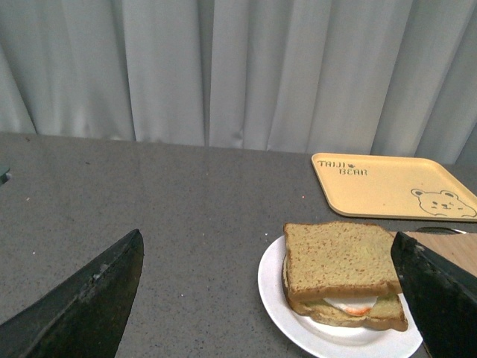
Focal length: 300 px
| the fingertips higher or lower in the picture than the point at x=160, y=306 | higher |
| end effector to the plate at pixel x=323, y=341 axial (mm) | 111 |
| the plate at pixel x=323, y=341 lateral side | right |
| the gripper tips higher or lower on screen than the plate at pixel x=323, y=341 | higher |
